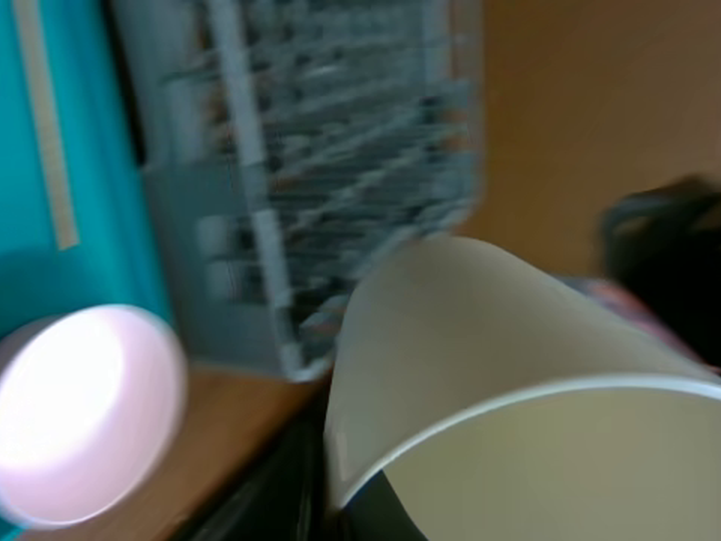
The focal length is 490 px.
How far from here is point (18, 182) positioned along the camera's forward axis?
25.4 cm

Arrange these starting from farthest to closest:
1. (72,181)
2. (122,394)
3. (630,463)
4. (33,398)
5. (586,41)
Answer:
(586,41) → (122,394) → (72,181) → (33,398) → (630,463)

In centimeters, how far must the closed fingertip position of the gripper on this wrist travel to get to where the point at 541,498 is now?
6.1

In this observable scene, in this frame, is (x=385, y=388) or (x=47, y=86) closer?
(x=385, y=388)

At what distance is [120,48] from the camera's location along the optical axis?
0.284 meters

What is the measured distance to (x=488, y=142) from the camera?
34.79 inches

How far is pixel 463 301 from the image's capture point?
0.097 m

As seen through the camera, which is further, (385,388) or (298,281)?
(298,281)

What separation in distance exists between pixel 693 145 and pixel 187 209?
0.759m

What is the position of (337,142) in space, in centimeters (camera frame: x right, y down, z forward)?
(-2.6, -13.7, 52.1)

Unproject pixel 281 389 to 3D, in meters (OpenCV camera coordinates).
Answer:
(-0.082, 0.123, 0.499)

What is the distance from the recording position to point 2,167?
246 mm

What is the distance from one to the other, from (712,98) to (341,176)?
22.40 inches

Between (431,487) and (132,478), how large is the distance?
0.777ft

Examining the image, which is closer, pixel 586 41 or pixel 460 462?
pixel 460 462

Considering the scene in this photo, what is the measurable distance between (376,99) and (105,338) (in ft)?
1.373

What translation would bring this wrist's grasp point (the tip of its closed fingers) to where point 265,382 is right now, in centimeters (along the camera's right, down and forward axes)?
(-8.6, 7.6, 38.0)

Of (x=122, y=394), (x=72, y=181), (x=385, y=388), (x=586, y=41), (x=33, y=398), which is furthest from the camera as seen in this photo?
(x=586, y=41)

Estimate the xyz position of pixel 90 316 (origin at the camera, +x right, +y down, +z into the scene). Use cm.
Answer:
(-14.8, 2.5, 25.7)

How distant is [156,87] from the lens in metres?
0.283

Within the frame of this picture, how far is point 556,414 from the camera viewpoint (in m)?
0.124

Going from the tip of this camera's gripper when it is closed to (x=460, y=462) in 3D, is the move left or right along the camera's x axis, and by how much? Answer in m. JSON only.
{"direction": "right", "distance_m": 0.034}

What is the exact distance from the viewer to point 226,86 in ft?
0.876

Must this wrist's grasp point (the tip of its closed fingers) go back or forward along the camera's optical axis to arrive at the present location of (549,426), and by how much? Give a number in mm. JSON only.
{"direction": "forward", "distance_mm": 30}

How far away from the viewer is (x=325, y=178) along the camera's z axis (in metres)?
0.511

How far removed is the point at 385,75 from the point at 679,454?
0.565 metres

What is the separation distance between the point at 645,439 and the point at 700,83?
2.638 feet
